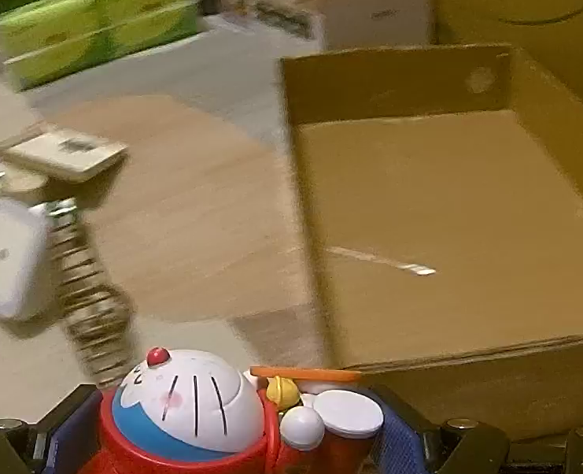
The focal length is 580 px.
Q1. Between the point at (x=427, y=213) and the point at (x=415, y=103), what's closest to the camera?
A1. It's the point at (x=427, y=213).

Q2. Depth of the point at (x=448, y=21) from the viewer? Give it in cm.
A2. Somewhere near 53.0 cm.

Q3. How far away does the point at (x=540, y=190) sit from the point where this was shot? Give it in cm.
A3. It's 40.7 cm away.

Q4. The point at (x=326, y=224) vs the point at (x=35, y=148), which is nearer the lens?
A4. The point at (x=326, y=224) is closer to the camera.

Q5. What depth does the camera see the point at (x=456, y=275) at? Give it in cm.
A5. Around 34.4 cm.

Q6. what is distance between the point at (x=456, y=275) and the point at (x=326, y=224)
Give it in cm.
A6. Just about 9.5 cm.

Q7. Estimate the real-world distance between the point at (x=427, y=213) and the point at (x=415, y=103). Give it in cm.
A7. 14.9 cm

